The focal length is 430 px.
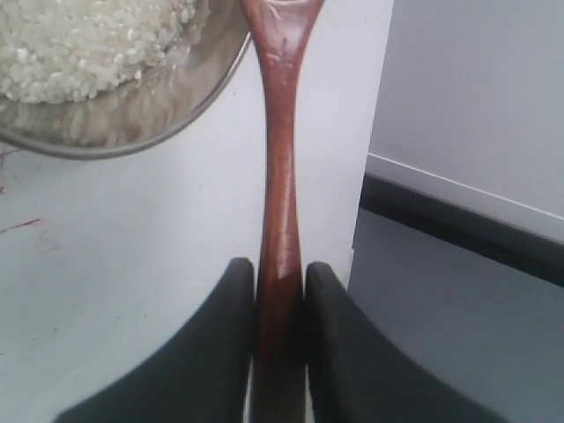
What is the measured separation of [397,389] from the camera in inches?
2.53

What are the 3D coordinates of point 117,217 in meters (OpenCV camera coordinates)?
(-0.090, 0.014, 0.240)

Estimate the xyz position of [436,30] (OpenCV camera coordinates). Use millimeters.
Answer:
(292, -302, 822)

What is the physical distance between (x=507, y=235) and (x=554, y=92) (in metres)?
0.330

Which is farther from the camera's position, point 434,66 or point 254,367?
point 434,66

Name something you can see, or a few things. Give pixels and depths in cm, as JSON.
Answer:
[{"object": "spoon", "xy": [280, 176], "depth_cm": 11.0}]

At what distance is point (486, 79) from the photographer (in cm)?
82.1

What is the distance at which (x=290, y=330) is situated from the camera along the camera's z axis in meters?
0.105

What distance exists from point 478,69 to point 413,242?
1.425ft

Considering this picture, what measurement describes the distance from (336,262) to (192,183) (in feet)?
1.237

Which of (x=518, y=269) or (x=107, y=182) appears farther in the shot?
(x=518, y=269)

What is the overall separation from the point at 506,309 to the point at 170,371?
40.14 inches

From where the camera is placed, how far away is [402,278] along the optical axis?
1.022 meters

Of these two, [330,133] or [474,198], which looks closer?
[330,133]

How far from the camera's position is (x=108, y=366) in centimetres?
27.3

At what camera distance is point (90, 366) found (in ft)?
0.849

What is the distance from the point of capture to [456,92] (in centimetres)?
85.9

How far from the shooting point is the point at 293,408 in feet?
0.339
